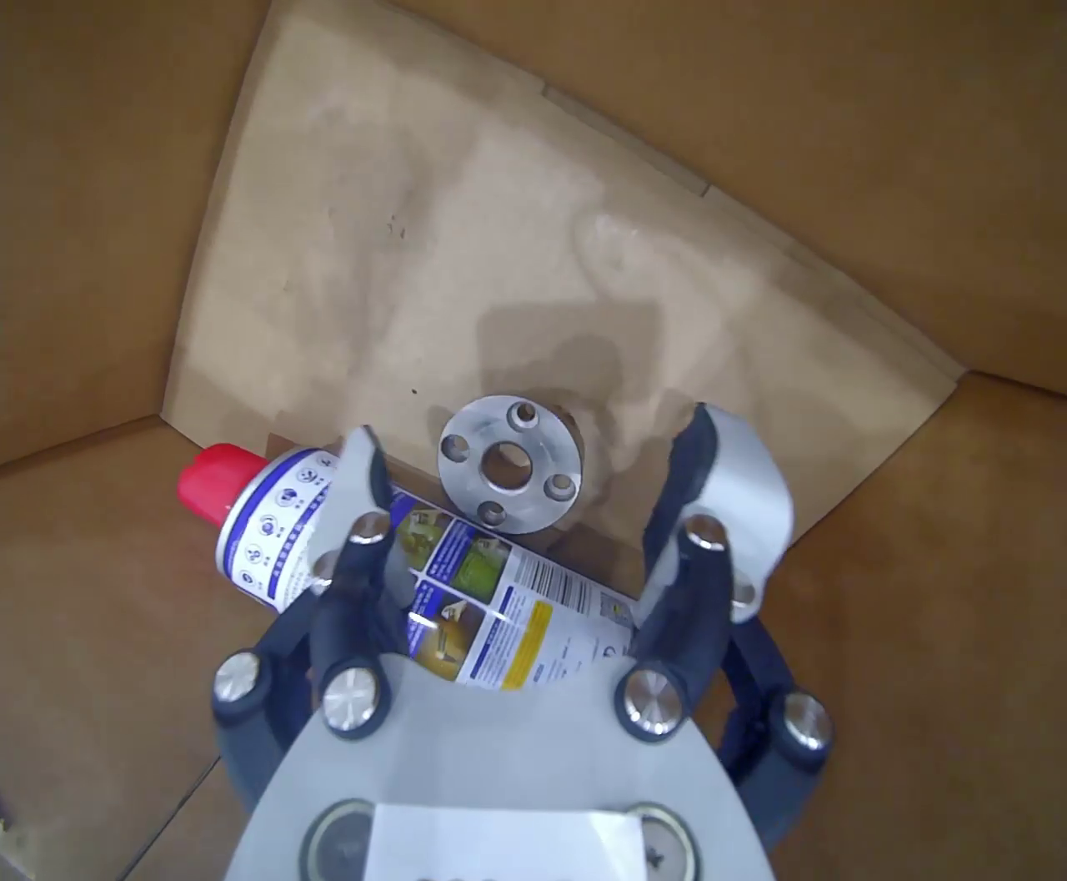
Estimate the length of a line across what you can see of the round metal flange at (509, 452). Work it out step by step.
Physical span ≈ 5.5 cm
Opposite edges: (509, 395), (509, 533)
Apparent span = 533 − 395 = 138 px
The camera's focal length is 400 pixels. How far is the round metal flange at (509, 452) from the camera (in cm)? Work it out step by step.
Depth = focal length × physical span / apparent span = 400 × 5.5 / 138 = 15.9 cm
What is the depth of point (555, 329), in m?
0.153
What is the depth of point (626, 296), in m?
0.145
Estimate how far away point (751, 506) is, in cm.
8.4
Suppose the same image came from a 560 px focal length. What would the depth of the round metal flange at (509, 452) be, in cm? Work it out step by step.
Depth = focal length × physical span / apparent span = 560 × 5.5 / 138 = 22.3 cm
